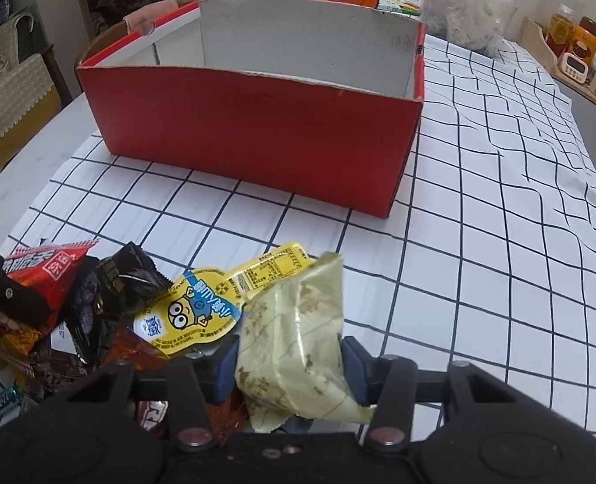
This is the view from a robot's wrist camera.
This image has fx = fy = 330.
Nearer to camera: the spot at [495, 136], or the spot at [260, 195]?

the spot at [260, 195]

Nearer to camera: the spot at [551, 143], or the spot at [309, 165]?

the spot at [309, 165]

Nearer to camera: the spot at [420, 305], or the spot at [422, 121]?

the spot at [420, 305]

How far from the camera would you say the spot at [61, 374] is, in cm?

14.2cm

dist the spot at [260, 195] to the spot at [420, 305], in cm?

15.0cm

Give the 3D distance separating the spot at [61, 374] and the spot at [422, 121]. In cm, please.

40.6cm

Next, the distance between the spot at [309, 165] and the spot at [551, 143]. In cm, please.

37.7cm

